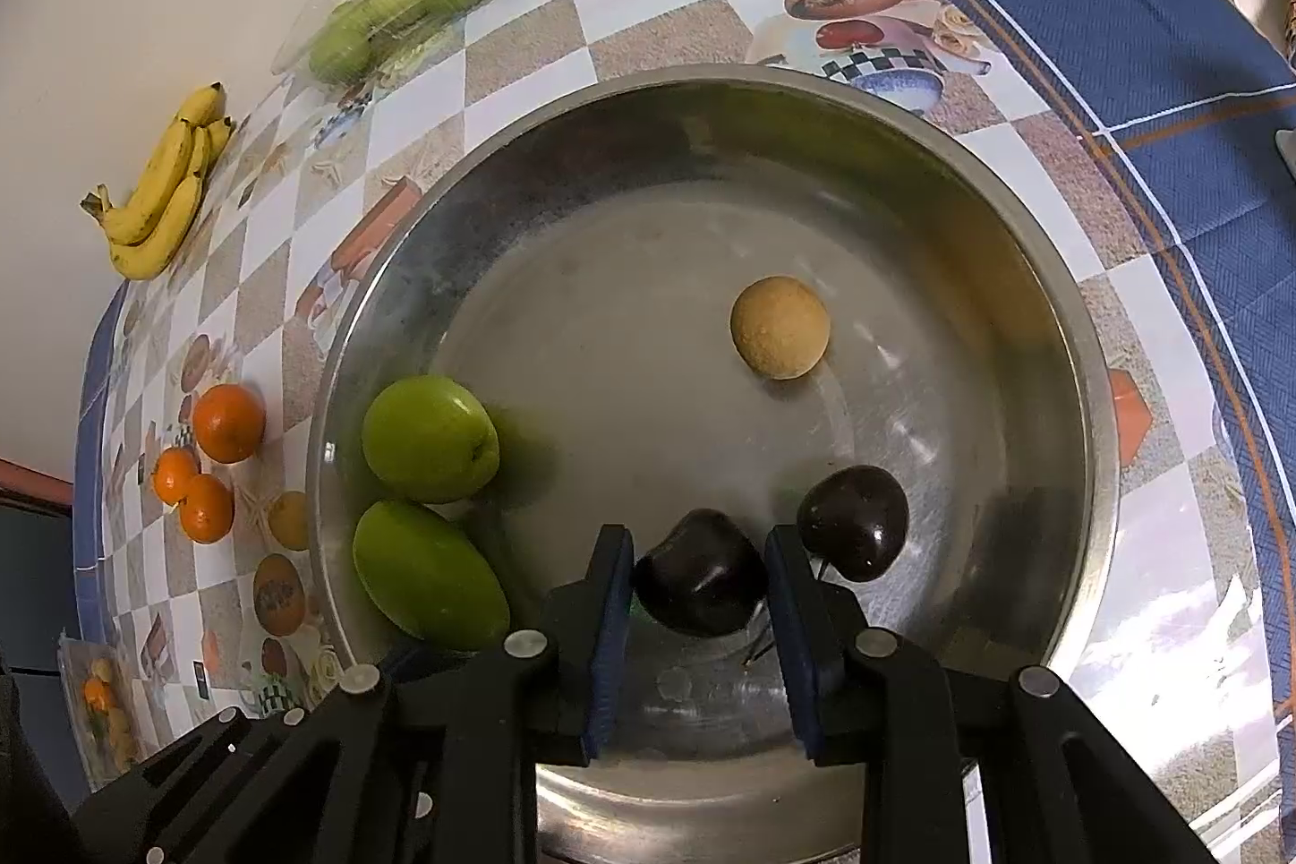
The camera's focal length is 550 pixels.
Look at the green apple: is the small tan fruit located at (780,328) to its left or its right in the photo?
Right
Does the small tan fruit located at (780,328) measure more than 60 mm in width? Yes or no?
No
